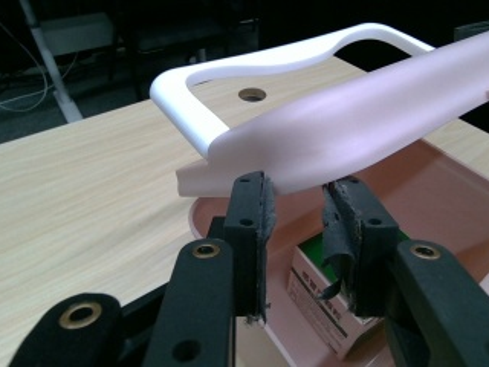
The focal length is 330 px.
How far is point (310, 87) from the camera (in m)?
0.618
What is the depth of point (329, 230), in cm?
8.9
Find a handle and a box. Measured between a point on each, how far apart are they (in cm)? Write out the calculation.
Handle: at (307, 54), depth ≈ 25.2 cm
Box: at (341, 328), depth ≈ 25.3 cm
Gap across the image ≈ 21.0 cm
Depth gap = 25.3 - 25.2 = 0.1 cm
Distance = √(gap across the image² + depth gap²) = √(21.0² + 0.1²) = 21.0 cm
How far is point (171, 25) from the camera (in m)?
1.300
